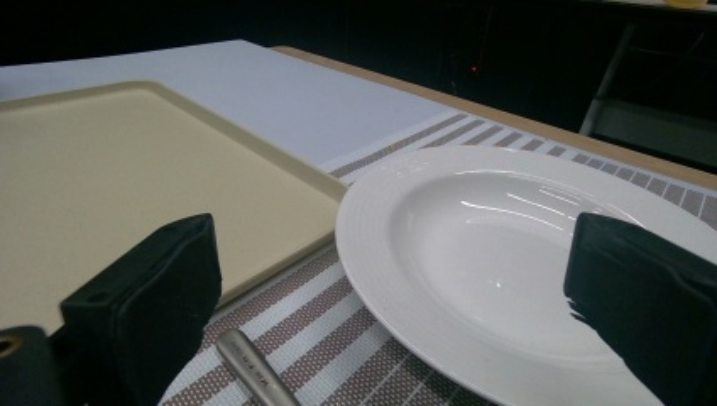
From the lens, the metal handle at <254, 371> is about 155mm away.
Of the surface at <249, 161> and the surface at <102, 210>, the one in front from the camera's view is the surface at <102, 210>.
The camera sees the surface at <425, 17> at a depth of 1565mm.
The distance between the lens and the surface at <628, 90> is 1508mm.
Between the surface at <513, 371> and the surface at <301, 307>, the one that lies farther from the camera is the surface at <301, 307>.
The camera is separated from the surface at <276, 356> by 166mm.
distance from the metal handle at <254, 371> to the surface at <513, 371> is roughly 103mm
